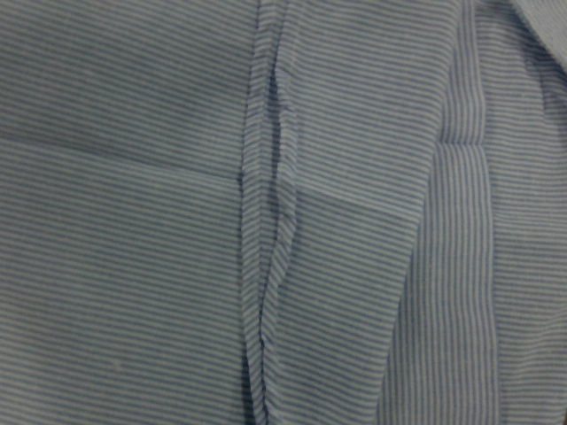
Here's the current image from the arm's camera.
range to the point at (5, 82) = 155 mm
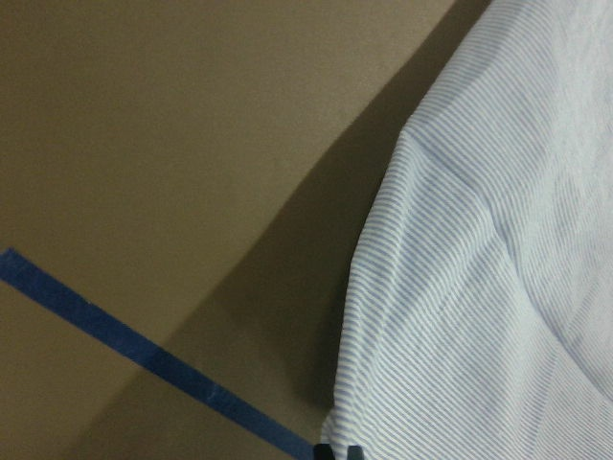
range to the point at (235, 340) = 187 mm
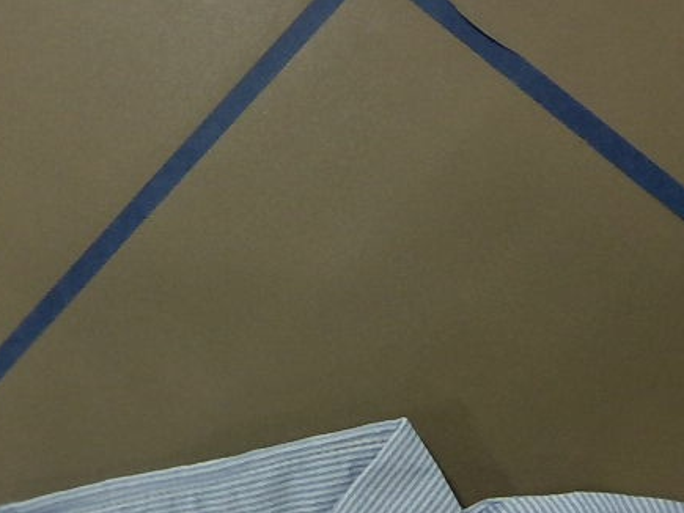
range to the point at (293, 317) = 275 mm
